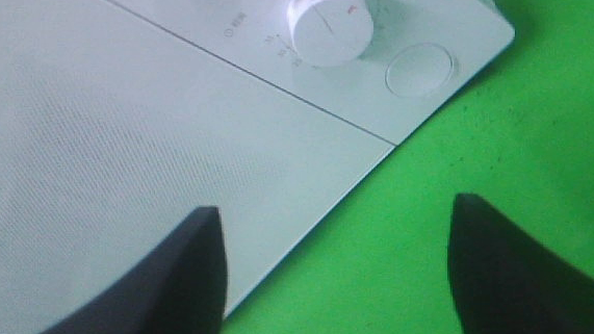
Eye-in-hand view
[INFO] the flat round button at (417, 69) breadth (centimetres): 3
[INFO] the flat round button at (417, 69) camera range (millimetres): 261
